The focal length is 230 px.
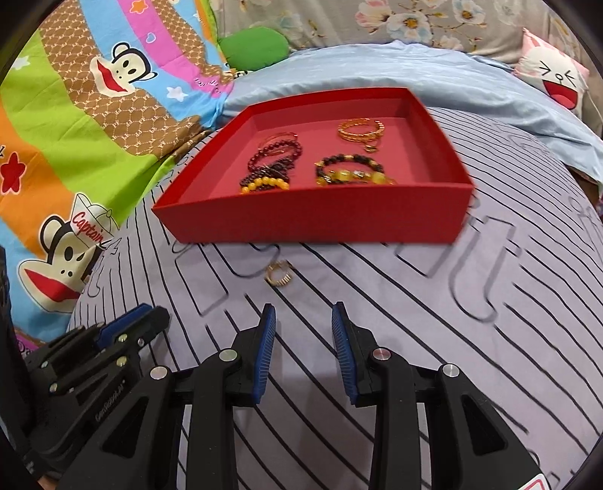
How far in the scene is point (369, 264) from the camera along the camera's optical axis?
0.15m

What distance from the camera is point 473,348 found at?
0.318 feet

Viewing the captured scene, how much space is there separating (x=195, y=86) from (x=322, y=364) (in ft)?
2.31

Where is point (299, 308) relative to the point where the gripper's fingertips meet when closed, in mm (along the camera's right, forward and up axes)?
(-3, 12, 3)

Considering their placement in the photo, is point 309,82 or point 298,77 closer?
point 309,82

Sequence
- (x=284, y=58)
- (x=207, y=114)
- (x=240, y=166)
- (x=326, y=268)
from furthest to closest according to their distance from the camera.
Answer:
(x=284, y=58), (x=207, y=114), (x=240, y=166), (x=326, y=268)

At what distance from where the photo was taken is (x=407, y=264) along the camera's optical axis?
0.14 m

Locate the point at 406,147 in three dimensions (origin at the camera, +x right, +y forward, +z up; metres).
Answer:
(0.114, 0.220, 0.117)

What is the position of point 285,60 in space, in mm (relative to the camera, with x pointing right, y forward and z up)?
(-78, 782, 865)

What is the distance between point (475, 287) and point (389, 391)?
10.3cm

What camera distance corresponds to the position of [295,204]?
0.14 m

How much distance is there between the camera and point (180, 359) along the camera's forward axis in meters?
0.14

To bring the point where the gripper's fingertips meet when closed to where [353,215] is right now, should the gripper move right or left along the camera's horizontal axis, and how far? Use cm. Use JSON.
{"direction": "right", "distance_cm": 2.9}

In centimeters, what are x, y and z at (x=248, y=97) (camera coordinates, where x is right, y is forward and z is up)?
(-12.3, 43.6, 35.6)

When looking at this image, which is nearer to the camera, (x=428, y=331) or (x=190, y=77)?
(x=428, y=331)

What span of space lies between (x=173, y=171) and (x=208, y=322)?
1.021 ft

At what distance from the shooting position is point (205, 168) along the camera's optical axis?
233mm

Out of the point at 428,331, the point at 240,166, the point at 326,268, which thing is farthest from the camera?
the point at 240,166

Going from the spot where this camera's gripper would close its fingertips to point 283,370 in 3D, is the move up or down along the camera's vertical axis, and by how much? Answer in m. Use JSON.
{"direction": "down", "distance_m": 0.029}

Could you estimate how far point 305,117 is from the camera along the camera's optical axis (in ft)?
1.00

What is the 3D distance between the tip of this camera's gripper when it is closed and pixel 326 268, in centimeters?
3.9

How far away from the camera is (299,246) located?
0.558ft

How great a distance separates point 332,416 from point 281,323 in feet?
0.21

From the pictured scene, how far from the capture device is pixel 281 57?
80.5cm

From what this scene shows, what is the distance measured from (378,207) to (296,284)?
7.1cm

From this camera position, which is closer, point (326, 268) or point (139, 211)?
point (326, 268)

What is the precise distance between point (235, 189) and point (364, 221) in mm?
157
